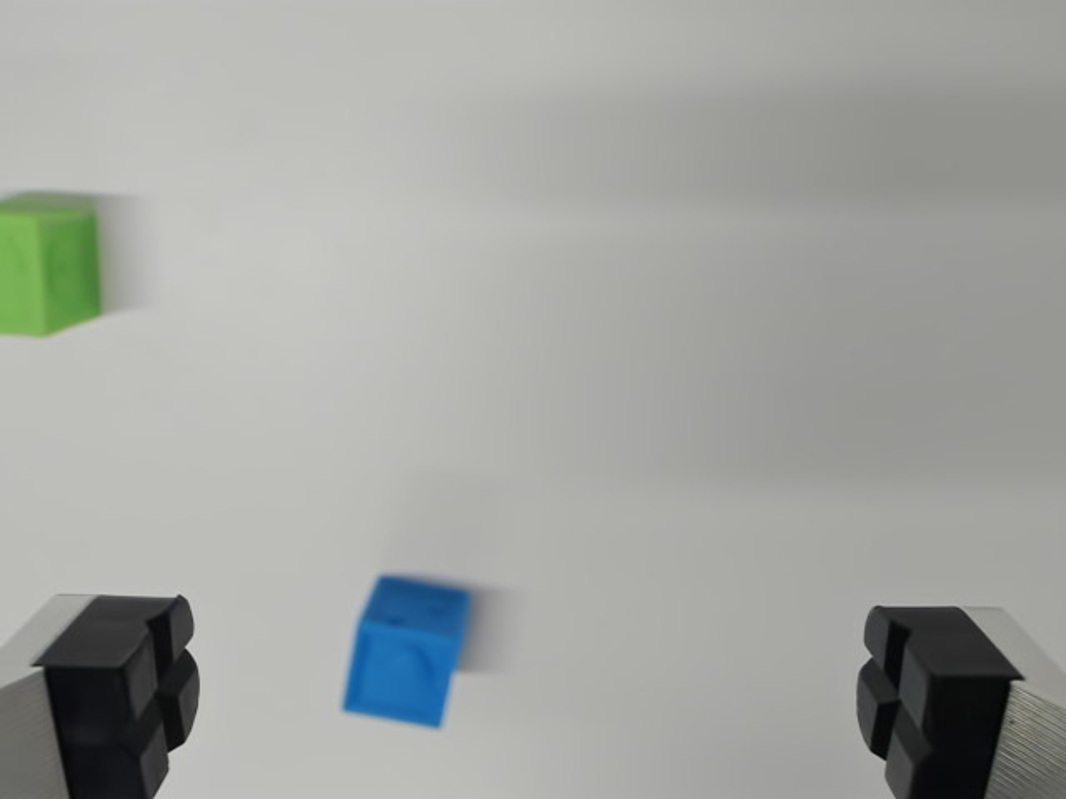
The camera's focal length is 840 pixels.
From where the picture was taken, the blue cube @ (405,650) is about 43.7 cm away.
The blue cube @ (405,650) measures 5.4 cm across.
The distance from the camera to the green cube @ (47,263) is 39.0 cm.
